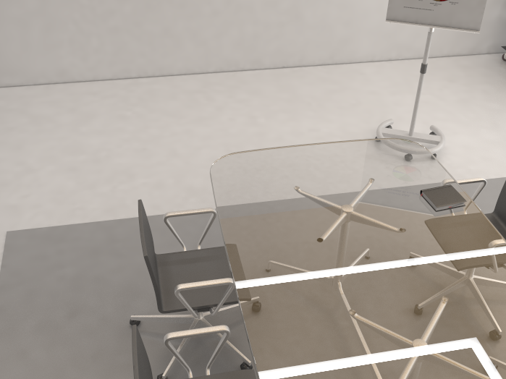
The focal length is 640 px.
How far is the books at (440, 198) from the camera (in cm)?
340.7
